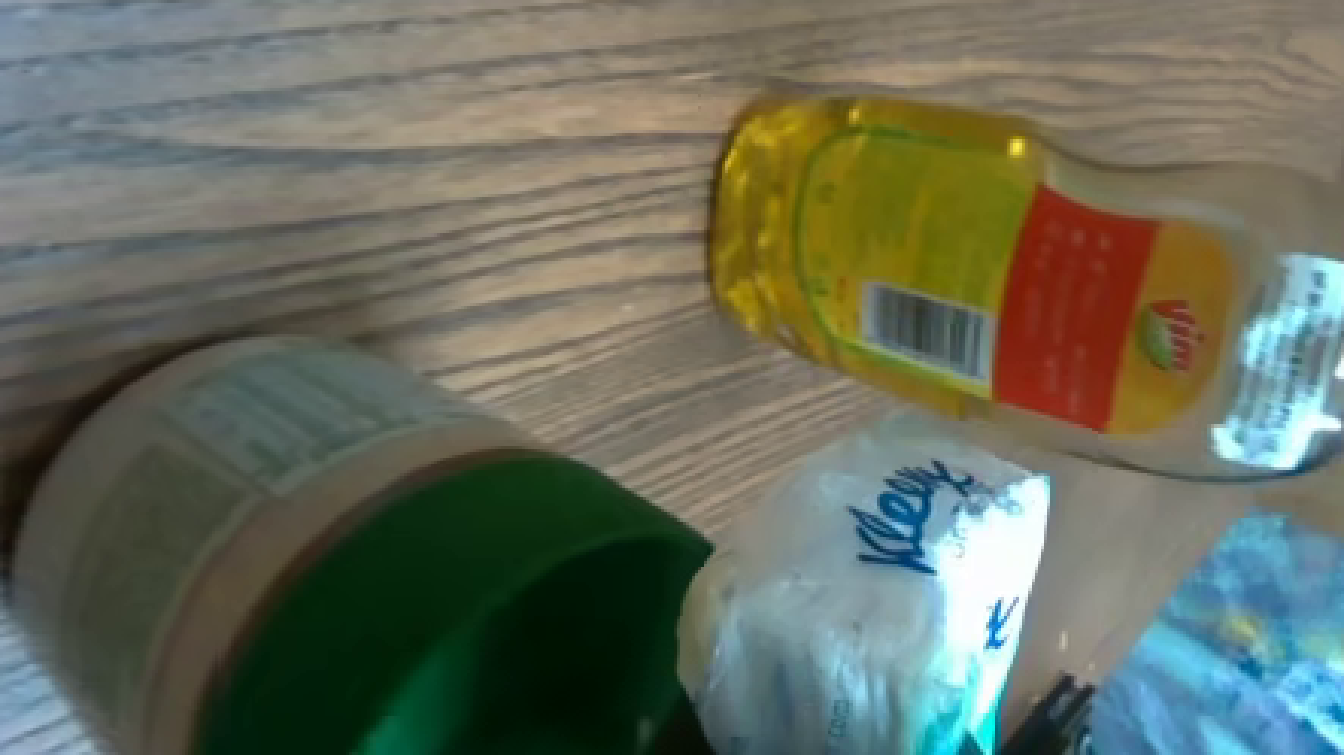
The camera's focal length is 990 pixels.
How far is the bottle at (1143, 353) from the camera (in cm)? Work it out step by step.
True span ≈ 5.6 cm
Opposite edges: (1123, 466), (1177, 168)
Span in pixels = √((1177 − 1123)² + (466 − 168)²) = 303 px
Distance = focal length × true span ÷ span in pixels = 990 × 5.6 ÷ 303 = 18.3 cm
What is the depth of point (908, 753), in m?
0.07
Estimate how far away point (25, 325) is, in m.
0.13
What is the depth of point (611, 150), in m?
0.20
